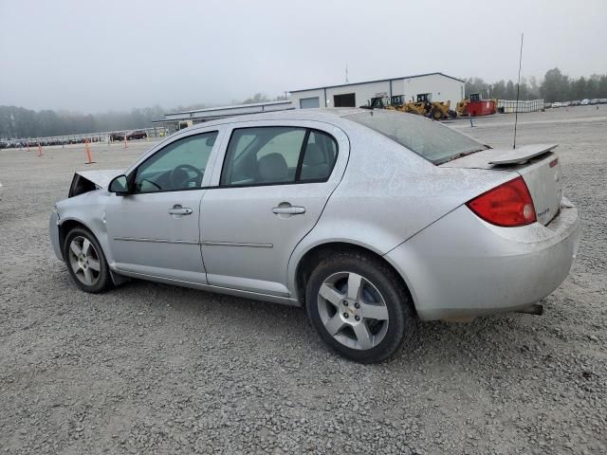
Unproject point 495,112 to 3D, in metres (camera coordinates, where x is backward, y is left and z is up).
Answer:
(-50.38, -20.49, 12.29)

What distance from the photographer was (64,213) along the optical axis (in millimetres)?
4676

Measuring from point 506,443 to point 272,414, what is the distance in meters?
1.19

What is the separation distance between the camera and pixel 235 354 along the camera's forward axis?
3277mm

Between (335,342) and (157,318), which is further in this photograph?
(157,318)

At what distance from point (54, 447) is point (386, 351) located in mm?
1876

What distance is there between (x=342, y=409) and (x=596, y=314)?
2.09 m

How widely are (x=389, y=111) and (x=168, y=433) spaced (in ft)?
8.73

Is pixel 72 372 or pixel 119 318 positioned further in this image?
pixel 119 318

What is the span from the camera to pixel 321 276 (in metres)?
2.96

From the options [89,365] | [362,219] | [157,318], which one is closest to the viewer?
[362,219]

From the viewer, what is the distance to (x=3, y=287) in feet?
16.4

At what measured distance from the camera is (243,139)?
349 cm

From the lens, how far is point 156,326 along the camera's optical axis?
380 centimetres

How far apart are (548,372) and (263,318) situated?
205cm

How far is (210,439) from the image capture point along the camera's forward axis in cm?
243

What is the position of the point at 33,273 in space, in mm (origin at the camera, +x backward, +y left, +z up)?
(-5418, 3096, -528)

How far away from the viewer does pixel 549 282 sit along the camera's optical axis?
8.43 ft

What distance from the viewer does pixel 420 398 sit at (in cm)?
263

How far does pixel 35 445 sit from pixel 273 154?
7.25 feet

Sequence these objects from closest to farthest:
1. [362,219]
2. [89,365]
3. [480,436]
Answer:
[480,436], [362,219], [89,365]

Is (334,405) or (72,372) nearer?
(334,405)

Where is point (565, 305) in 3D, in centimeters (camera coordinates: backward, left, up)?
(-356, -198, -59)
